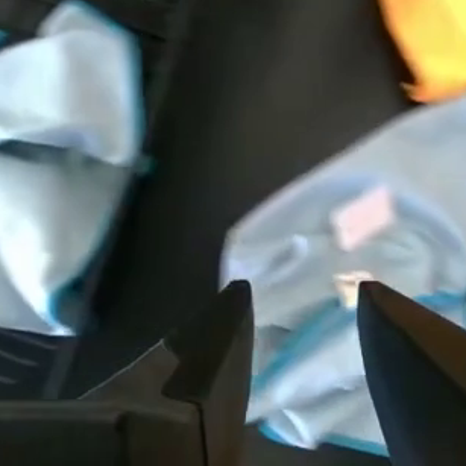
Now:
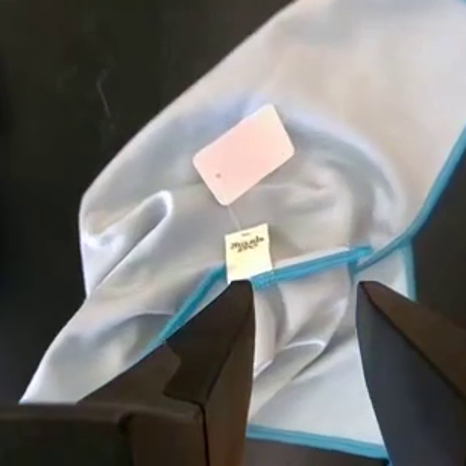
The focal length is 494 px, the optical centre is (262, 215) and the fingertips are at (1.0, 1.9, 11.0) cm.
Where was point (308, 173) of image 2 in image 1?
[401, 237]
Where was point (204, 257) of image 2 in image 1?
[322, 288]
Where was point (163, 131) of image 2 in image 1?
[306, 192]
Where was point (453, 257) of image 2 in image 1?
out of view
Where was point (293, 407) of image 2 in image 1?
[369, 420]
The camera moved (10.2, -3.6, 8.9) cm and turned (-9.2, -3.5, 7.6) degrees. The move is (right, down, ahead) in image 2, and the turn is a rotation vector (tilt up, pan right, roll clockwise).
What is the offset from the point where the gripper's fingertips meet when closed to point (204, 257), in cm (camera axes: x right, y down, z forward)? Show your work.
In image 1: (322, 288)
Lens distortion: small
With the camera's turn undone = (322, 288) rotated by (9.2, 3.5, -7.6) degrees = (356, 198)
Parallax in x = 356 - 204 = 152 px
Pixels from centre = 356 - 262 = 94 px
Depth = (focal length · move right - pixels from centre · move ahead) / parallax = (494 · 10.2 - 94 · 8.9) / 152 = (5038.8 - 836.6) / 152 = 4202.2 / 152 = 27.6 cm
Right of the camera = (x - centre x) · depth / focal length = (204 - 262) · 27.6 / 494 = -3.2 cm
Down from the camera = (y - centre y) · depth / focal length = (257 - 215) · 27.6 / 494 = 2.3 cm
Offset = (right, down, depth) - fingertips = (-3.2, 2.3, 27.6) - (1.0, 1.9, 11.0) = (-4.2, 0.4, 16.6) cm
Is that point where the fingertips would close? no
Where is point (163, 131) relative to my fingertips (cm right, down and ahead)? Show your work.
In image 1: (306, 192)
Lens distortion: small
With the camera's turn undone = (306, 192) rotated by (9.2, 3.5, -7.6) degrees = (329, 103)
Parallax in x = 329 - 163 = 166 px
Pixels from centre = 329 - 262 = 67 px
Depth = (focal length · move right - pixels from centre · move ahead) / parallax = (494 · 10.2 - 67 · 8.9) / 166 = (5038.8 - 596.3) / 166 = 4442.5 / 166 = 26.8 cm
Right of the camera = (x - centre x) · depth / focal length = (163 - 262) · 26.8 / 494 = -5.4 cm
Down from the camera = (y - centre y) · depth / focal length = (131 - 215) · 26.8 / 494 = -4.6 cm
Offset = (right, down, depth) - fingertips = (-5.4, -4.6, 26.8) - (1.0, 1.9, 11.0) = (-6.4, -6.5, 15.8) cm
Is that point where the fingertips would close? no
